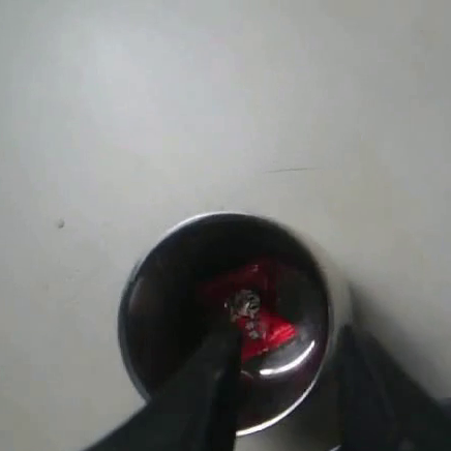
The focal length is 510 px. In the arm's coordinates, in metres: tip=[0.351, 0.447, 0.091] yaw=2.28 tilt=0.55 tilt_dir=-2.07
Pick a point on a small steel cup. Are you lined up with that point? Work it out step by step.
Small steel cup: at (162, 320)
Going straight down, the gripper lands at: (331, 339)
Error right in the picture ≈ -0.052 m
Error up in the picture ≈ 0.007 m
Picture right, in the arm's axes = (cos(yaw), sin(yaw)) = (cos(2.28), sin(2.28)) = (-0.651, 0.759)
Picture up, in the arm's axes = (-sin(yaw), cos(yaw)) = (-0.759, -0.651)
Move = error right × picture right + error up × picture up = -0.052 × (-0.651, 0.759) + 0.007 × (-0.759, -0.651) = (0.029, -0.044) m
Target = tip + move = (0.351, 0.447) + (0.029, -0.044) = (0.380, 0.403) m
Length of the move = √(0.029² + (-0.044)²) = 0.053 m
Lined up (within 0.02 m)? 0.053 ≥ 0.02, so no
